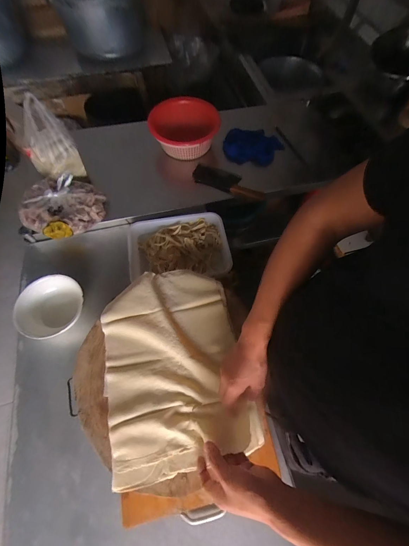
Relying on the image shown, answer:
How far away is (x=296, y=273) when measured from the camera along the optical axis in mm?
383

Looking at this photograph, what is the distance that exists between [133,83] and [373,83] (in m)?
0.995

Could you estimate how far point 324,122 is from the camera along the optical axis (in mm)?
980

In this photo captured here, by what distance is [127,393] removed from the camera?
49.4 centimetres

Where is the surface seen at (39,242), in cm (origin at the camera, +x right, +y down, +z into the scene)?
(-47.8, -9.1, 73.4)

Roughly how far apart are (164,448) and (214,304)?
0.296 metres

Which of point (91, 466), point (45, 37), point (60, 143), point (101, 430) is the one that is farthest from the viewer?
point (45, 37)

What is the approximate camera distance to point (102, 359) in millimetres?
525

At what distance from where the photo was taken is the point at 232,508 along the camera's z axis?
13.75 inches

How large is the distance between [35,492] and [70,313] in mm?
375

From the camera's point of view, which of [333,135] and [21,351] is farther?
[333,135]

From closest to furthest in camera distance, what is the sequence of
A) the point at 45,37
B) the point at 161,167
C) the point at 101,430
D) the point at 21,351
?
1. the point at 101,430
2. the point at 21,351
3. the point at 161,167
4. the point at 45,37

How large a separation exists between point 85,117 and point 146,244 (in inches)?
46.65

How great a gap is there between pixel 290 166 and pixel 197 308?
74.3cm

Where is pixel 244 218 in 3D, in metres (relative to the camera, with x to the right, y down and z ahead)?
(0.162, -0.210, 0.931)

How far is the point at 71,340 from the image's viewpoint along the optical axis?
639 mm

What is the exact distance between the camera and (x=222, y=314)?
566 mm

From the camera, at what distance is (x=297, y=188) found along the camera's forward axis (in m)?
0.817

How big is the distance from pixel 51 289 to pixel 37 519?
0.474 metres

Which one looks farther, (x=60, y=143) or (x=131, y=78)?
(x=131, y=78)

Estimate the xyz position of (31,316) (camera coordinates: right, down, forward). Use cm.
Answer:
(-42.8, 10.7, 62.7)

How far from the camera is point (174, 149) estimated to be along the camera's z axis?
796 mm

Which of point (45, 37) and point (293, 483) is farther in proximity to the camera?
point (45, 37)
